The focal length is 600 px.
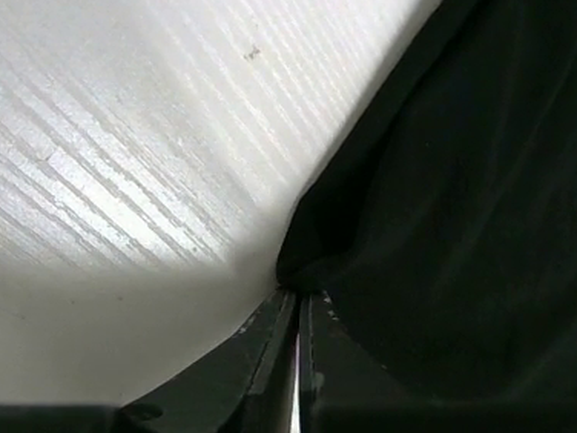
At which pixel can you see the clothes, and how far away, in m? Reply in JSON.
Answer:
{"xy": [557, 166], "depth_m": 0.237}

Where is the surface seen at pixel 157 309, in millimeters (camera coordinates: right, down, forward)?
(-29, 21, 135)

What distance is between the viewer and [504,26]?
201 millimetres

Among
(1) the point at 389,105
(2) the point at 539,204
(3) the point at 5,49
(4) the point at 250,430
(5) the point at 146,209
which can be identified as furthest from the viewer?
(2) the point at 539,204

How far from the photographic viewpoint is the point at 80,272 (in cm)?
12.3

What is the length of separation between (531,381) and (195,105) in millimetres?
186

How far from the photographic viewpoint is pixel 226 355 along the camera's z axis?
0.098 metres

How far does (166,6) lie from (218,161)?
0.115 feet

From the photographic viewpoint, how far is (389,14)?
170 millimetres

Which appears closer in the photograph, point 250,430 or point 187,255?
point 250,430

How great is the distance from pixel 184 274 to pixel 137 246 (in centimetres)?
1.4

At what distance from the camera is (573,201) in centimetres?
25.2

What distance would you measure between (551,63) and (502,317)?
3.82 inches

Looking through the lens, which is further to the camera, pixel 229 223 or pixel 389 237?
pixel 389 237

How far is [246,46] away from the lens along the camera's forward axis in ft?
0.465

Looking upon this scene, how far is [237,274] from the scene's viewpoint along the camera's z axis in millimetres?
148

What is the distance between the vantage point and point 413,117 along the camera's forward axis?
179 millimetres

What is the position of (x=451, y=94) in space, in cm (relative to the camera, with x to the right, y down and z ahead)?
(5.2, -3.9, 18.9)
